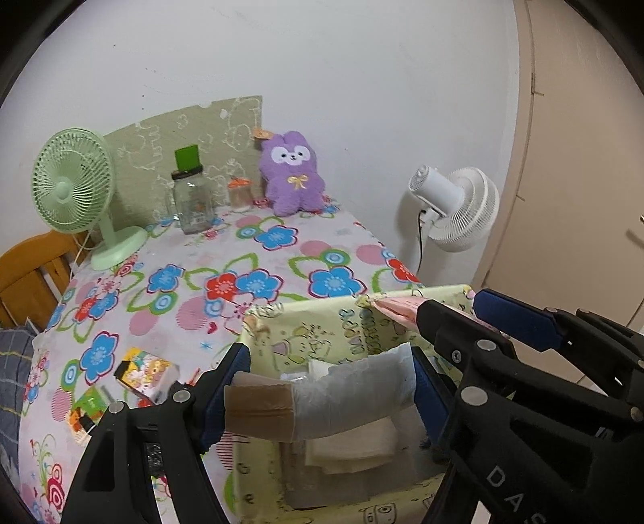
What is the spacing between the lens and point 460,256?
1.125m

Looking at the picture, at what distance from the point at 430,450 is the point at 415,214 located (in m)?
0.831

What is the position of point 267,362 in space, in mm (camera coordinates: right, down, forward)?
(-44, 62, 179)

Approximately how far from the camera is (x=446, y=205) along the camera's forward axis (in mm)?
628

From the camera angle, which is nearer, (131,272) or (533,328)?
(533,328)

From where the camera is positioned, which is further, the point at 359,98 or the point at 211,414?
the point at 359,98

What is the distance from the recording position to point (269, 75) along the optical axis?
17.05 inches

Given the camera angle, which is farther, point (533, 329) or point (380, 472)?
point (380, 472)

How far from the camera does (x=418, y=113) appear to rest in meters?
0.609

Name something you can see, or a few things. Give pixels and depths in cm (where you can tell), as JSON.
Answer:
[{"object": "open yellow-green patterned box", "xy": [306, 327], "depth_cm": 19.3}, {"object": "glass jar", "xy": [192, 202]}, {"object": "door", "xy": [584, 161]}, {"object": "purple plush toy", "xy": [292, 177], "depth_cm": 49.9}, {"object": "flowered tablecloth", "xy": [262, 250], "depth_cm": 41.9}, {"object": "green desk fan", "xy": [77, 190]}]

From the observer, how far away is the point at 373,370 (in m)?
0.085

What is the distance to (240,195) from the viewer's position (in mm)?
524

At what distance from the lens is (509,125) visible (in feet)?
2.249

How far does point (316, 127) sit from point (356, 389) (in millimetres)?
650

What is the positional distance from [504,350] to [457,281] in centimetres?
136.5

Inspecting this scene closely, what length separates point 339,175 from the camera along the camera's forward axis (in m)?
0.668

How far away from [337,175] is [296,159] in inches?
7.62

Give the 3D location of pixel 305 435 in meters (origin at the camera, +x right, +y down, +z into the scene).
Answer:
(-0.007, 0.057, 0.079)
